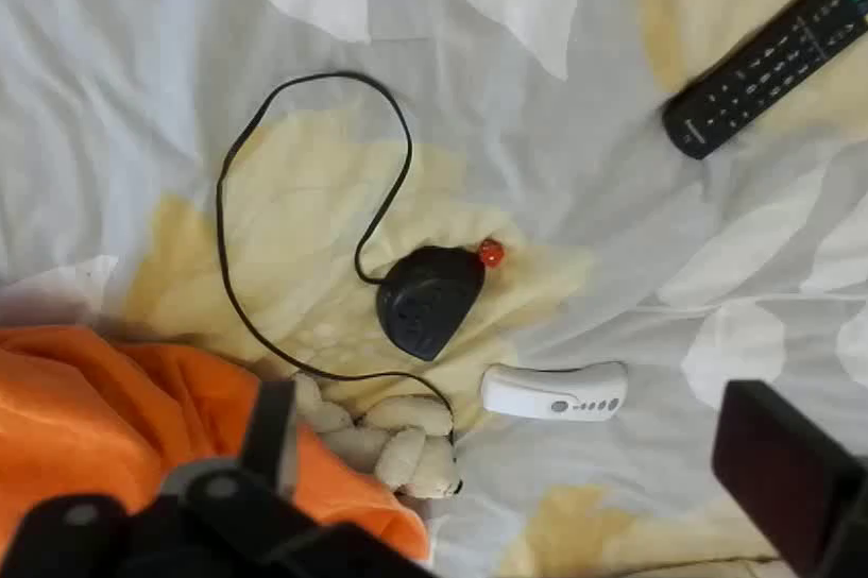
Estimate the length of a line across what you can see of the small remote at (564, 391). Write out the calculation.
Physical size ≈ 13.4 cm
Opposite edges: (480, 391), (627, 391)
Size in pixels = 627 - 480 = 147 px
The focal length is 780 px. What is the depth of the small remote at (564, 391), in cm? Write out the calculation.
Distance from the camera = focal length · physical size / size in pixels = 780 · 13.4 / 147 = 71.1 cm
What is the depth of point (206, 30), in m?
0.505
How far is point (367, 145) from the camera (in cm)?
56.2
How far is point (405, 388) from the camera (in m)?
0.709
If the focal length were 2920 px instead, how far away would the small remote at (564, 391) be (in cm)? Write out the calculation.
Distance from the camera = focal length · physical size / size in pixels = 2920 · 13.4 / 147 = 266.2 cm
